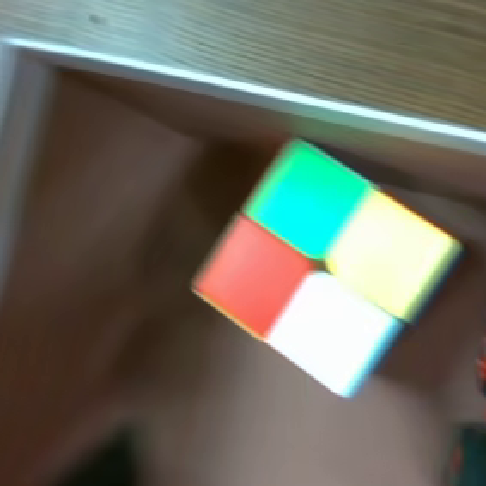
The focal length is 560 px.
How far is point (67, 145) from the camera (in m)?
0.144
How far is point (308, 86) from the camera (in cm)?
20.3
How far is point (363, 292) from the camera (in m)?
0.143
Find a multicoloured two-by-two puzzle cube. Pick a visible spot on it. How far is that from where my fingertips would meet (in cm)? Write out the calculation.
Where the fingertips would meet: pixel (302, 446), depth ≈ 9.5 cm
Multicoloured two-by-two puzzle cube: pixel (330, 261), depth ≈ 14.5 cm
Forward = object depth − fingertip depth = 14.5 − 9.5 = 5.0 cm
Right of the fingertips ≈ 0.7 cm
Down from the fingertips ≈ -3.0 cm
Distance = √(forward² + right² + down²) = √(5.0² + 0.7² + (-3.0)²) = 5.9 cm
